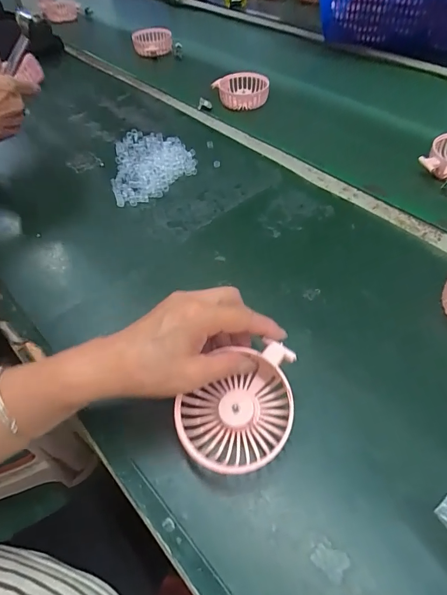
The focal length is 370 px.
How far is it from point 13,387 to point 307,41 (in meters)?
1.00

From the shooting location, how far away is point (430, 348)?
1.162 feet

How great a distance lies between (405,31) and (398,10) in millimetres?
45

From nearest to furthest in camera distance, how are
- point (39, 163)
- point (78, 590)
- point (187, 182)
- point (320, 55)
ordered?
point (78, 590) < point (187, 182) < point (39, 163) < point (320, 55)

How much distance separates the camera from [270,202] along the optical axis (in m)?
0.49

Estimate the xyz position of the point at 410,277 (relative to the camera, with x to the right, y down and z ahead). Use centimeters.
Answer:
(19.9, -2.1, 39.7)

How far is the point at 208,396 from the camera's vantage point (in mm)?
311

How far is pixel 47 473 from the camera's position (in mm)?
869

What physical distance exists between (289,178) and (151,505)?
437 mm

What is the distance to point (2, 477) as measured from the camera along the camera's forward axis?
839mm

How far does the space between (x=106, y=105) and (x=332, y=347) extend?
61.9 cm

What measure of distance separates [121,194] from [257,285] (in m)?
0.24

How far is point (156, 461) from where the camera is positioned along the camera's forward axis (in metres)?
0.30

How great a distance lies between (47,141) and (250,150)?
36.0 cm

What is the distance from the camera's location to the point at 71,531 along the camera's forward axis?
516 mm

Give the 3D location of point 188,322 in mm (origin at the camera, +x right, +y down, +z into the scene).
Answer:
(-25, 17, 259)

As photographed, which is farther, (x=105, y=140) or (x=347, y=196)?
(x=105, y=140)

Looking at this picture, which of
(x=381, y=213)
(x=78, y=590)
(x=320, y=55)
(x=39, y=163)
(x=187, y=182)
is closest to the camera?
(x=78, y=590)

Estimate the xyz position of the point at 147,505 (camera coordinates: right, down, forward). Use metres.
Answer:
(-0.057, 0.155, 0.277)

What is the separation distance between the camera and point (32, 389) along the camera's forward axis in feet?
0.86

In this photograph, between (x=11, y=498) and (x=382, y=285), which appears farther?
(x=11, y=498)

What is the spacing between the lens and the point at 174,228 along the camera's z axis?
470mm

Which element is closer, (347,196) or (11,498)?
(347,196)
